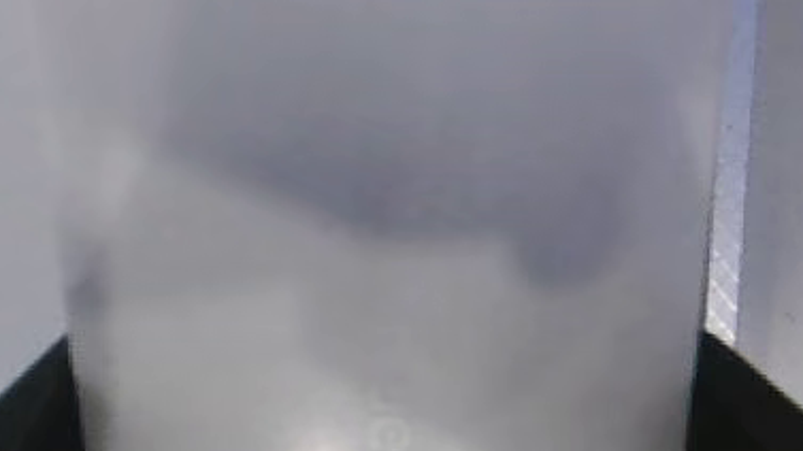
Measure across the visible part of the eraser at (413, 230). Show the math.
Actual size ≈ 6.4 cm
Opposite edges: (62, 230), (706, 230)
Size in pixels = 706 - 62 = 644 px
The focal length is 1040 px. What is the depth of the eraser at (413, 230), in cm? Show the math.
Depth = focal length × actual size / size in pixels = 1040 × 6.4 / 644 = 10.3 cm
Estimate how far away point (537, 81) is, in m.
0.099
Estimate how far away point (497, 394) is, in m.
0.108
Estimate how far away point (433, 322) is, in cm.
10.6
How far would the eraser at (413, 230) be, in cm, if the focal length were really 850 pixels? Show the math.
Depth = focal length × actual size / size in pixels = 850 × 6.4 / 644 = 8.4 cm
